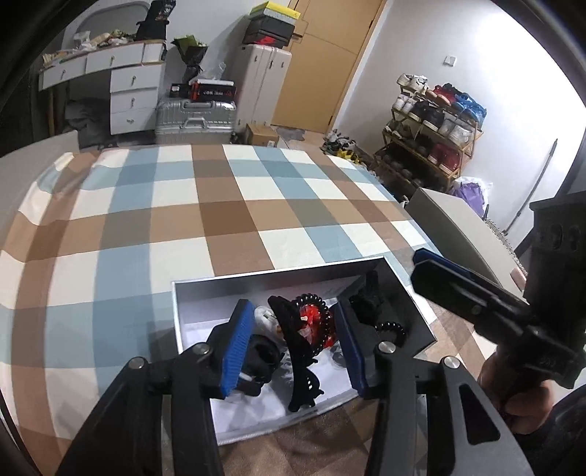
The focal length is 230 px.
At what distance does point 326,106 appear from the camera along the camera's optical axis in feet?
6.535

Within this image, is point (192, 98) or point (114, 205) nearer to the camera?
point (114, 205)

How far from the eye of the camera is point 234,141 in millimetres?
1424

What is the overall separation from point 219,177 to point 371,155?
191.2cm

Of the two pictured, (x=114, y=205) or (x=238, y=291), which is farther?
(x=114, y=205)

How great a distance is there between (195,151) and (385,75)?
7.064 ft

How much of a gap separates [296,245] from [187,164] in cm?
23.3

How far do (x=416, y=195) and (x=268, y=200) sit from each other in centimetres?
37.9

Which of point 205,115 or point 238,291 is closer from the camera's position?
point 238,291

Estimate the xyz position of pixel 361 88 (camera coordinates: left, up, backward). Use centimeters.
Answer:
(-70.2, 168.0, -182.1)

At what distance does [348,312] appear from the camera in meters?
0.100

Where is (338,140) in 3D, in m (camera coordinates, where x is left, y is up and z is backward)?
(-0.398, 0.962, -1.790)

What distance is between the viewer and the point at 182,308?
5.64 inches

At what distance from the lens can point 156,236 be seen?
21.5cm

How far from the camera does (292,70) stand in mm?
1570

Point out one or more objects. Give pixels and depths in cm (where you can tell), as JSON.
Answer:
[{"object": "shallow white box", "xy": [176, 311], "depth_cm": 11.1}, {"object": "red ornament", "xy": [311, 319], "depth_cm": 17.4}, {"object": "shoe rack", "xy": [432, 128], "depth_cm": 108.4}, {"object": "white desk", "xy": [122, 79]}, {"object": "checked tablecloth", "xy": [220, 205], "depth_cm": 28.1}]

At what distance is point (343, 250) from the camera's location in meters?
0.292

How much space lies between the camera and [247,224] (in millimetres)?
272
